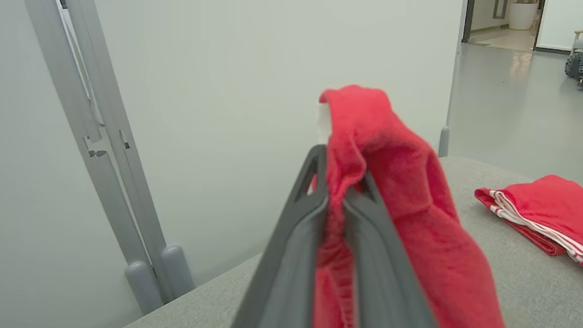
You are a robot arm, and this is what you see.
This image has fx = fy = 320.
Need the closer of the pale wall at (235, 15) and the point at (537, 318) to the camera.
The point at (537, 318)
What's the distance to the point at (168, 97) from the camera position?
Roughly 568 mm
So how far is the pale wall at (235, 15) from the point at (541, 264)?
Roughly 622 mm
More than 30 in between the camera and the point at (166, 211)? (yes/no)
No
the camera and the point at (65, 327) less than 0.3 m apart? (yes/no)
No
